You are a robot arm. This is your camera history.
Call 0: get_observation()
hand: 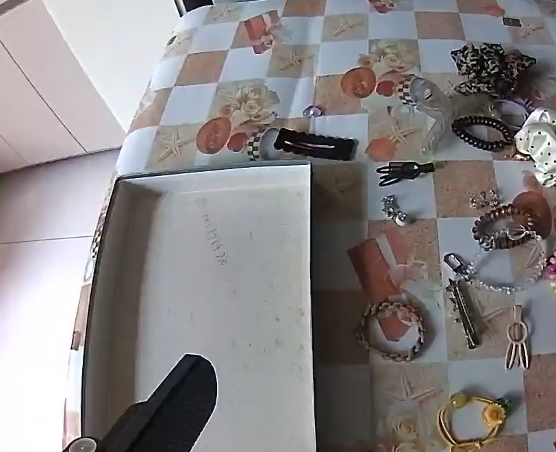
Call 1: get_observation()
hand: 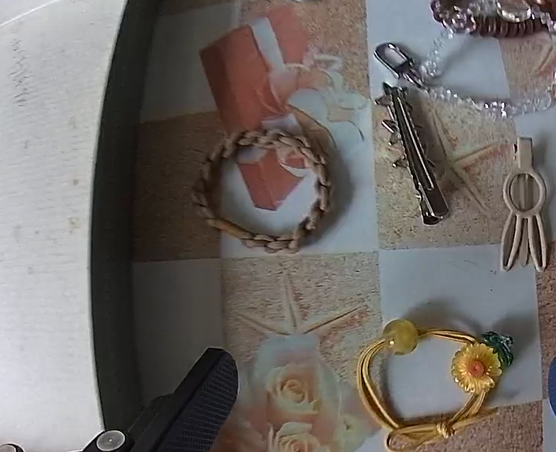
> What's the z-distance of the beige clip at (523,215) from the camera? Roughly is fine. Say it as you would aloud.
fifteen centimetres
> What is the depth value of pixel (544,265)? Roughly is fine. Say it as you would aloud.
fourteen centimetres
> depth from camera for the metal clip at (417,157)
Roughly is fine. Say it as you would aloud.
sixteen centimetres
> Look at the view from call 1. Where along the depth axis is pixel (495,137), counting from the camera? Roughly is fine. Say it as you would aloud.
sixteen centimetres
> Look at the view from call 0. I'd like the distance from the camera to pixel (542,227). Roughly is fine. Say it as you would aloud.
thirty-four centimetres
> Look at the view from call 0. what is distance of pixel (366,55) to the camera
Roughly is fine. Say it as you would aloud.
forty-nine centimetres
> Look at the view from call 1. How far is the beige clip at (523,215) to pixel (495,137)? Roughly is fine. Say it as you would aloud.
four centimetres
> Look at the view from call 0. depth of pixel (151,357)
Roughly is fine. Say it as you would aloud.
thirty-six centimetres
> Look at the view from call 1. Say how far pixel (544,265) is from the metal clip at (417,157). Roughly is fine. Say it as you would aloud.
seven centimetres
